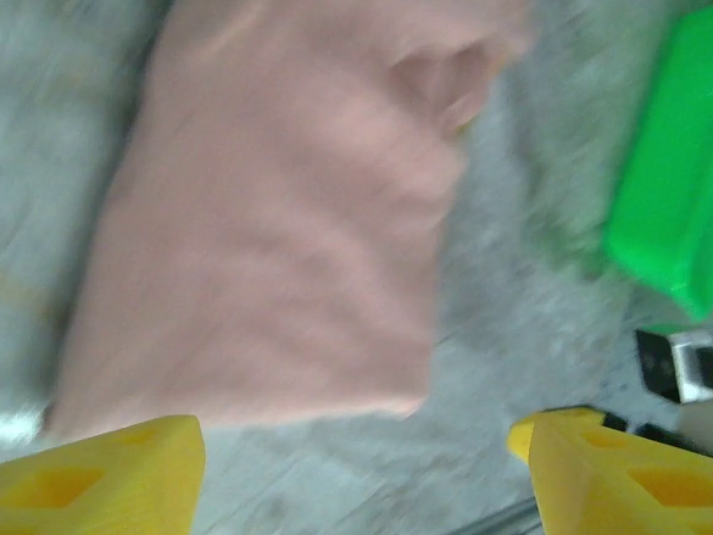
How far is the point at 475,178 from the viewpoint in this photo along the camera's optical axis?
14.05 inches

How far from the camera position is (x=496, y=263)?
408 mm

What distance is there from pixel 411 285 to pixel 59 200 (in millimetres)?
186

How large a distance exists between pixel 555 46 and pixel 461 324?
24.4 centimetres

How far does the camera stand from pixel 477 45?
0.279 meters

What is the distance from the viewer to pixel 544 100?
0.398 meters

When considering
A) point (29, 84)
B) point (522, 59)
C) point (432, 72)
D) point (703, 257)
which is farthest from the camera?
point (703, 257)

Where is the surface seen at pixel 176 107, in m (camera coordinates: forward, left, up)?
(0.180, 0.068, 0.061)

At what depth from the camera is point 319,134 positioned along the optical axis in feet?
0.731

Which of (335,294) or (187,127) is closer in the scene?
(187,127)

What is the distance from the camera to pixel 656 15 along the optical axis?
0.524 meters

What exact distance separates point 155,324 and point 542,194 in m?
0.365

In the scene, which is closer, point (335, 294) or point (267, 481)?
point (335, 294)

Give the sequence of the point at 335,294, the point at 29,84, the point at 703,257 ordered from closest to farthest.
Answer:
the point at 29,84, the point at 335,294, the point at 703,257

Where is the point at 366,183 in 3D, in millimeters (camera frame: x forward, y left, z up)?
(251, -5, 44)

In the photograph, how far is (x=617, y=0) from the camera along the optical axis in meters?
0.450

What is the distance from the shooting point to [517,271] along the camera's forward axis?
1.437 feet

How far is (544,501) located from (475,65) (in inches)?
10.24

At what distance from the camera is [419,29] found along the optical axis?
9.68 inches

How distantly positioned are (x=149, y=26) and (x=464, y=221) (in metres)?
0.247

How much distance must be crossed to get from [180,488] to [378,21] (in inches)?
8.49

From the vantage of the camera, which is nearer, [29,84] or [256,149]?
[29,84]

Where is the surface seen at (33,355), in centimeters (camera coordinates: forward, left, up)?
(18.2, 12.3, -3.3)
